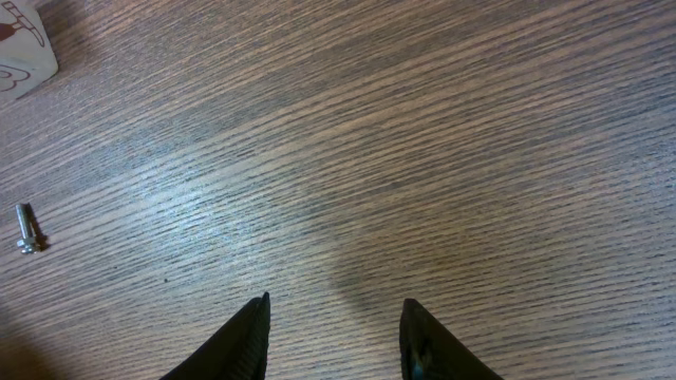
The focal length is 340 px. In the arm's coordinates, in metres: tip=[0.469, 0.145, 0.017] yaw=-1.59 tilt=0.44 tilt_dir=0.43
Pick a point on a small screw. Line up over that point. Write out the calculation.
Small screw: pixel (29, 246)
Spot straight below the gripper: (349, 285)
Gap right in the image ≈ -0.141 m
Gap up in the image ≈ 0.007 m
Image right, in the arm's axes = (cos(yaw), sin(yaw)) = (cos(-1.59), sin(-1.59)) = (-0.019, -1.000)
Image up, in the arm's axes = (-sin(yaw), cos(yaw)) = (1.000, -0.019)
Move = gap right × image right + gap up × image up = -0.141 × (-0.019, -1.000) + 0.007 × (1.000, -0.019) = (0.010, 0.141) m
Goal = tip + move = (0.469, 0.145) + (0.010, 0.141) = (0.479, 0.286) m
Length of the move = √(0.010² + 0.141²) = 0.141 m
Already lined up (within 0.02 m)? 0.141 ≥ 0.02, so no
